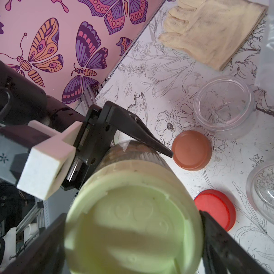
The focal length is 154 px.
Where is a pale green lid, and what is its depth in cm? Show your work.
Location: (131, 225)
Opposite edges: (67, 217), (199, 217)
Span in the image = 199 − 67 = 132 px
Physical span ≈ 6.8 cm
Depth = focal length × physical span / span in the image = 154 × 6.8 / 132 = 7.9 cm
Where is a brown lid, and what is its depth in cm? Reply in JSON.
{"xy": [191, 150], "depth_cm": 33.2}
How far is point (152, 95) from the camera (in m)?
0.453
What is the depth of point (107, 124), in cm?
16.9
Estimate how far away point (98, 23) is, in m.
0.534
